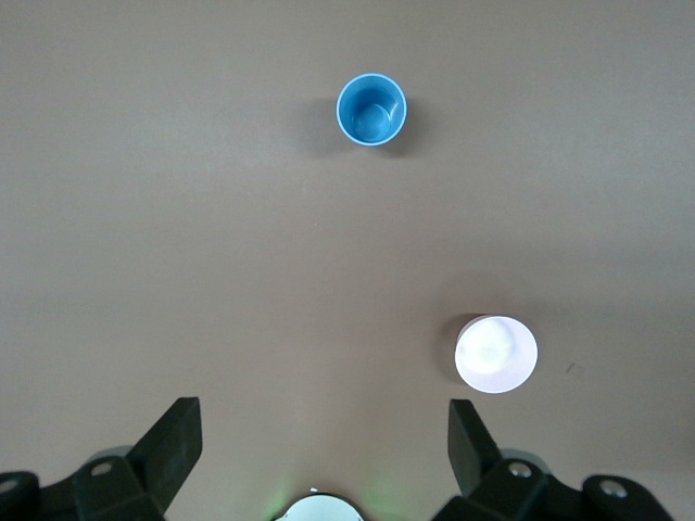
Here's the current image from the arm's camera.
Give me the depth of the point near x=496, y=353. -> Around 0.636 meters.
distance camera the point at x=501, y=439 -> Looks like 0.672 meters.
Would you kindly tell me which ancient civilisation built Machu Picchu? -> Machu Picchu was built by the Inca, whose civilisation flourished in the 15th century.
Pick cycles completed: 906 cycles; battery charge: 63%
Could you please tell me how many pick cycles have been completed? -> 906 pick cycles have been completed.
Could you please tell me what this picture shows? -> It shows a blue cup and a round white object on a plain greyish surface, with two black gripper fingers at the bottom edge.
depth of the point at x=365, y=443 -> 0.683 meters or so.
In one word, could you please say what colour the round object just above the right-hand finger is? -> White
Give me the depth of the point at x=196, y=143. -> I'd say 0.613 meters.
